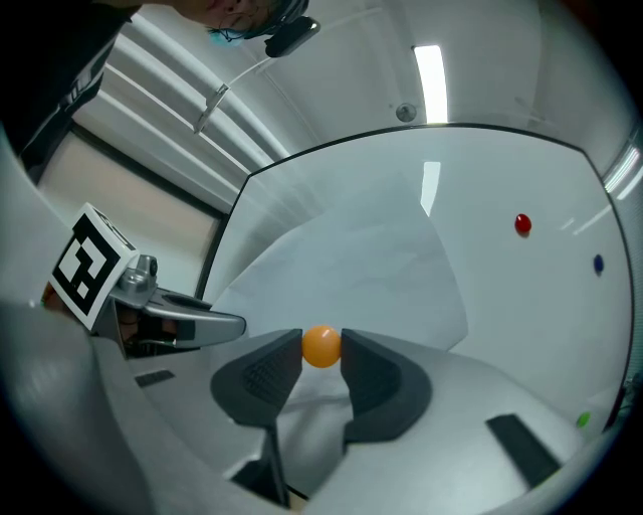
Input: Hey, which is nearer the camera, pixel (447, 178) or pixel (309, 182)?
Output: pixel (447, 178)
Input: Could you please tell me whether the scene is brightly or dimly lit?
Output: The scene is brightly lit, with white light strips visible overhead.
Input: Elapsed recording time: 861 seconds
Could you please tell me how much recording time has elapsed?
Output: The elapsed recording time is 861 seconds.
Input: What distance is pixel (396, 132) from the camera at? Measure in metres. Digits only.
Output: 0.297
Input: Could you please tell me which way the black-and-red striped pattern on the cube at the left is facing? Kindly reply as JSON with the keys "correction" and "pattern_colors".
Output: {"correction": "The pattern on the cube is not black-and-red stripes; it is a blocky black-and-white marker.", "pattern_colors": ["black", "white"]}
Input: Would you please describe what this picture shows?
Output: A wide-angle view from a gripper shows its dark fingers at a small round object in front of a glossy white board, with a patterned cube at the left and part of a person at the top.
Input: Of the point at (322, 347) and pixel (229, 199), which is a longer way from the camera?
Output: pixel (229, 199)
